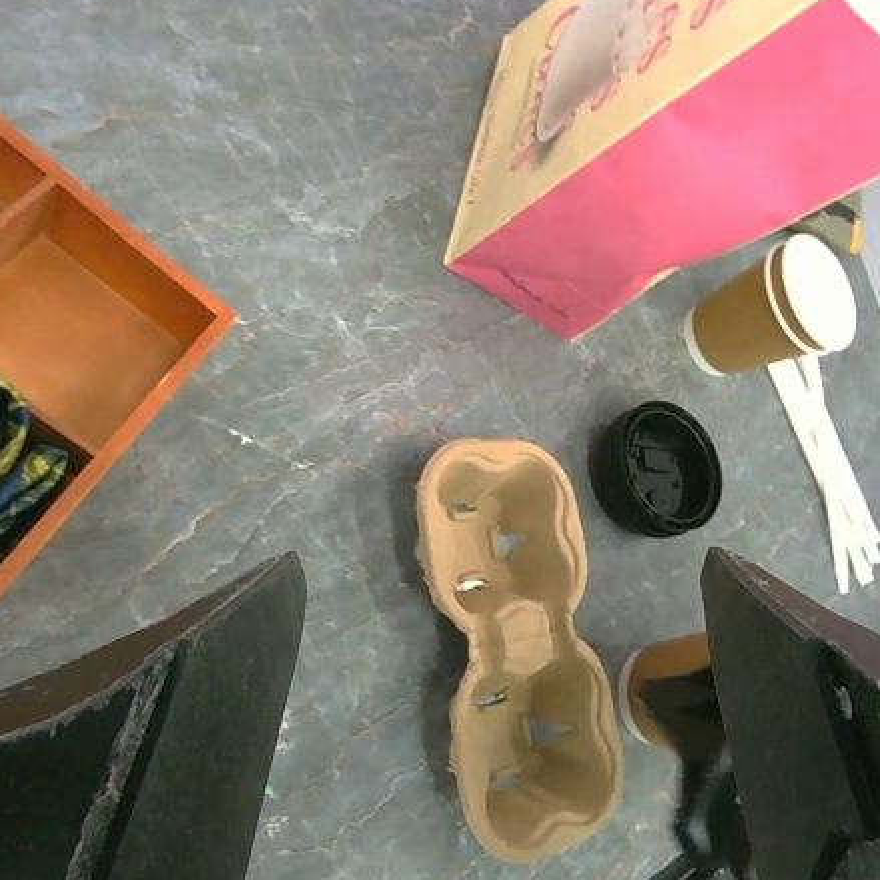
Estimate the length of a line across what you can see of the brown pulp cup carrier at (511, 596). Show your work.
Real size ≈ 21.3 cm
Edges: (489, 442), (550, 853)
Size in the image = √((550 − 489)² + (853 − 442)²) = 416 px
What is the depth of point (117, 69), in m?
0.398
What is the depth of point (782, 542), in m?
0.647
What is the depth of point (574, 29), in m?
0.486
